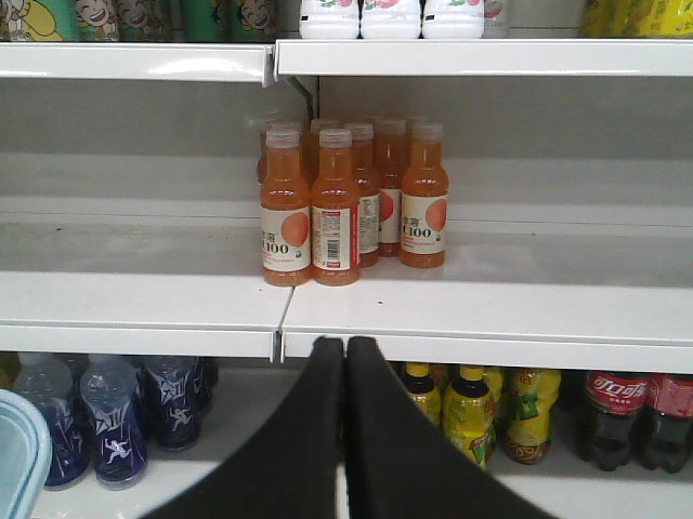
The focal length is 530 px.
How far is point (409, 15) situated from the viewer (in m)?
0.55

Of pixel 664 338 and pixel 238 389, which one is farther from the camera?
pixel 238 389

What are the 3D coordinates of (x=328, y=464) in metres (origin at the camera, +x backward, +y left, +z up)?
(-0.070, 0.002, -0.029)

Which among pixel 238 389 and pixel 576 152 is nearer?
pixel 576 152

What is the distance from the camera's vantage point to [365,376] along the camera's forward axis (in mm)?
96

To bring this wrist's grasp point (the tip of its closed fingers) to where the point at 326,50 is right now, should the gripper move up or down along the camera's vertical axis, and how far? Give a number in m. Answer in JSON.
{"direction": "up", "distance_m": 0.202}

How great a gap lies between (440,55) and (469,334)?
11.53 inches

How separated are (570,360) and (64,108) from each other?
2.701 feet

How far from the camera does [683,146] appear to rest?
82.0 cm

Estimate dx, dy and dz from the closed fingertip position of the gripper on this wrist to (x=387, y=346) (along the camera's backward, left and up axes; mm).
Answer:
(-468, -48, -83)

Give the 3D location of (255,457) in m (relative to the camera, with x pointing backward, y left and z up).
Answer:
(-0.071, 0.012, -0.028)

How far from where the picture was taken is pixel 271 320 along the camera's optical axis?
612 mm

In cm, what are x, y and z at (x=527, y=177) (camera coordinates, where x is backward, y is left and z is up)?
(-86.0, -29.6, 10.7)

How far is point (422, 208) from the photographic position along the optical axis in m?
0.72

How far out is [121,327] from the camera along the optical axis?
60.1cm

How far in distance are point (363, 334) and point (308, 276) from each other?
0.14m

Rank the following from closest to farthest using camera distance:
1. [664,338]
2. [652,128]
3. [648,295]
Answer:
[664,338] → [648,295] → [652,128]

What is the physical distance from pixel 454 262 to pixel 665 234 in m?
0.37

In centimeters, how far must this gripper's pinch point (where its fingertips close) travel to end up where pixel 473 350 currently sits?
48.9

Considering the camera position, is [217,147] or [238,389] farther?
[238,389]

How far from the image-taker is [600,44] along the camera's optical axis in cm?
45.8

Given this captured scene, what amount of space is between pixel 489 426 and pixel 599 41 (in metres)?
0.48

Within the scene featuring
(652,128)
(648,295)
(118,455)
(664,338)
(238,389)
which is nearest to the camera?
(664,338)

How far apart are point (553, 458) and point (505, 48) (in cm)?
62.9

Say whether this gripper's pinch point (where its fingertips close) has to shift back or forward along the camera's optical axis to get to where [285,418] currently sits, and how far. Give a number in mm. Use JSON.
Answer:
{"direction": "back", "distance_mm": 38}

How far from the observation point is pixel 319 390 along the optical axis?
0.09m

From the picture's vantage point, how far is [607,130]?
32.50 inches
